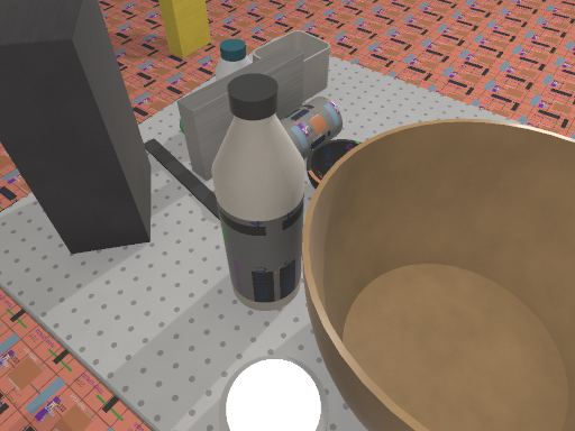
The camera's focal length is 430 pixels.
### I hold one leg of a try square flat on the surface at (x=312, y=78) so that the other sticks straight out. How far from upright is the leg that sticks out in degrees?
90 degrees

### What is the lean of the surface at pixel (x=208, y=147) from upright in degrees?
0 degrees

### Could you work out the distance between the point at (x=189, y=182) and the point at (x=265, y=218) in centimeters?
22.5 cm

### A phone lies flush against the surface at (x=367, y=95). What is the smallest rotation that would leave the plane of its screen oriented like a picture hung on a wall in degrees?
90 degrees

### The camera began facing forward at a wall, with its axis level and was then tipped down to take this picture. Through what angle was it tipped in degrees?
49 degrees

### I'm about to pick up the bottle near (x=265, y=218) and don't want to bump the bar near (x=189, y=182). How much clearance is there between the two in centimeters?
3.4 cm

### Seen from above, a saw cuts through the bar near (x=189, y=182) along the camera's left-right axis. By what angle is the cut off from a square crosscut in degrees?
41 degrees

